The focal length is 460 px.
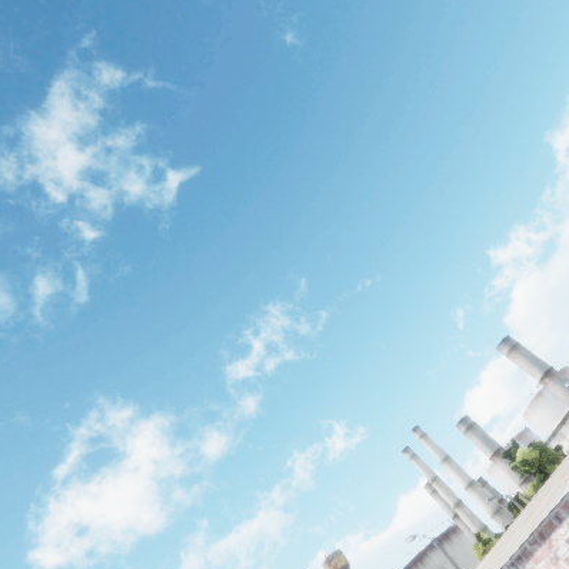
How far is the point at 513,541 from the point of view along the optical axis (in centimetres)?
950

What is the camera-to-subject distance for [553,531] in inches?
284

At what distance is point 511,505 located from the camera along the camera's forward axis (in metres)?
60.1

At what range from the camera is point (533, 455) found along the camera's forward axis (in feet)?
85.0

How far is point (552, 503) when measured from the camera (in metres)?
7.39

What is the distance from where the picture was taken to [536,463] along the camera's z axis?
25.6 metres

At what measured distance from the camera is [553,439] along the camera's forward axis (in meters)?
42.6

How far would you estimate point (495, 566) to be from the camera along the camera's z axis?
369 inches

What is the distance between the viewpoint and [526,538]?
7434mm
